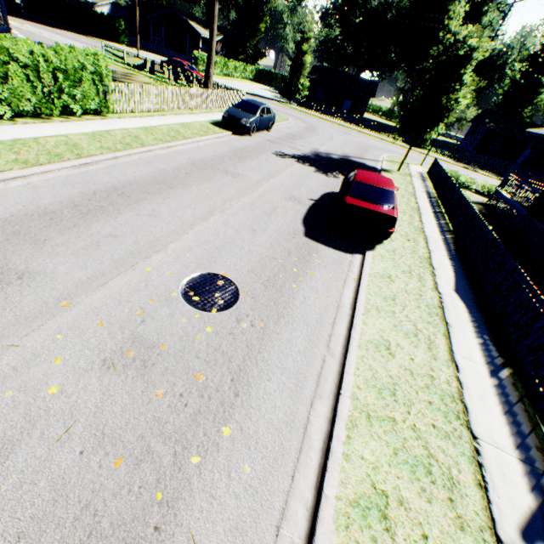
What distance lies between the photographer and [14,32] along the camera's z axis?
21.2 metres

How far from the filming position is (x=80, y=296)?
14.8 feet

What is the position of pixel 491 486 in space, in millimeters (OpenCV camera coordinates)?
(2980, 2911, 3689)

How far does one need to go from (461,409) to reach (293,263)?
4.34m

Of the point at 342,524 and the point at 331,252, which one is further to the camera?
the point at 331,252

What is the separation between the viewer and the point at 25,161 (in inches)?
287

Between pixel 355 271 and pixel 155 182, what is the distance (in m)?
6.64

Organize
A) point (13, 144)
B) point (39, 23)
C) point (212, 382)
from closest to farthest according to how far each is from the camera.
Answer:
point (212, 382), point (13, 144), point (39, 23)

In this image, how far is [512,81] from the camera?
188 feet

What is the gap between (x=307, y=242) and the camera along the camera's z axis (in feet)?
26.1

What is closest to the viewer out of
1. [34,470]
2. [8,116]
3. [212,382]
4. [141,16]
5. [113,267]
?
[34,470]

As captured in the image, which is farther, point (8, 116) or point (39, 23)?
point (39, 23)

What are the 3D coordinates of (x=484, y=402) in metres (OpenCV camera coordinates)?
(3.76, 2.30, 4.80)

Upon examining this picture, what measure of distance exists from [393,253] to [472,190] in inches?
719

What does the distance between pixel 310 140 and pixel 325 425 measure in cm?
2068

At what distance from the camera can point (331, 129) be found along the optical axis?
92.6 ft

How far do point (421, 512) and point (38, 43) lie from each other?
1653 centimetres

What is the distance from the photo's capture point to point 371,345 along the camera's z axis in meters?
5.18

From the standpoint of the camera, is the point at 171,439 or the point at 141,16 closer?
the point at 171,439

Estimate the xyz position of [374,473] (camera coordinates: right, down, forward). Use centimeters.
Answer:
(129, 255, 344)

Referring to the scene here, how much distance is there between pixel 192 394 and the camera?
12.2 feet

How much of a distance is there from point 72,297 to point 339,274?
18.6 feet

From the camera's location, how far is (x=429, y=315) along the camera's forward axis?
21.1ft
